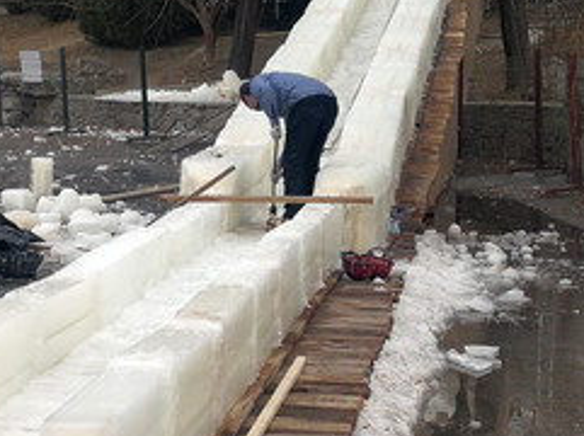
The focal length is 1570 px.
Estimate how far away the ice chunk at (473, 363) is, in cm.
921.1
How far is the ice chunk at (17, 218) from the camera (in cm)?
1397.7
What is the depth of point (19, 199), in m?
14.83
